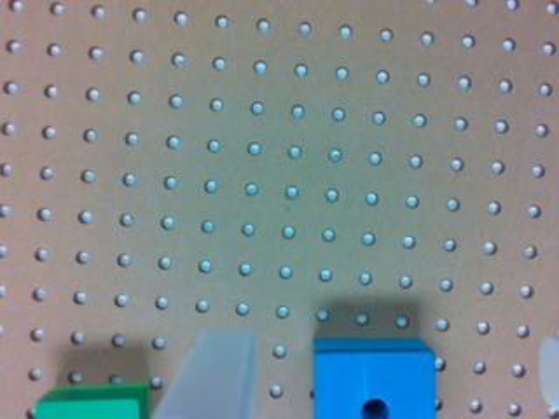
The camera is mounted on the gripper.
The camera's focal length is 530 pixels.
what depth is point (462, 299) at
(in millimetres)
334 mm
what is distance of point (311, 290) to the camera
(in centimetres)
33.3 cm
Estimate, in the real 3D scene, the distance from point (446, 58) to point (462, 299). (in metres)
0.148 m
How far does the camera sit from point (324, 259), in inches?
13.1 in
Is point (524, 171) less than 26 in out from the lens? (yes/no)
Yes
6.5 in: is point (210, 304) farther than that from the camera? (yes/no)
Yes
